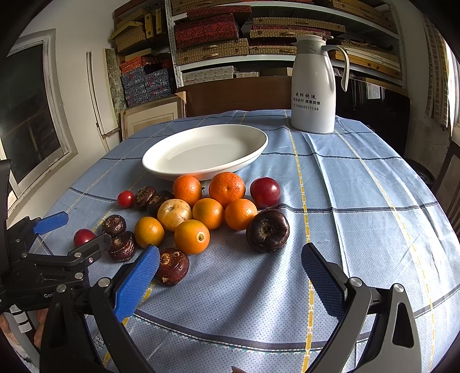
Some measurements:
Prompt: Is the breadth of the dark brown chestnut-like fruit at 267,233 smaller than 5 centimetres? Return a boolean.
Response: true

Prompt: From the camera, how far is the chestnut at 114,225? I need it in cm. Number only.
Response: 20.1

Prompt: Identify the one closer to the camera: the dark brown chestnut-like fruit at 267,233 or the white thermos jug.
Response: dark brown chestnut-like fruit

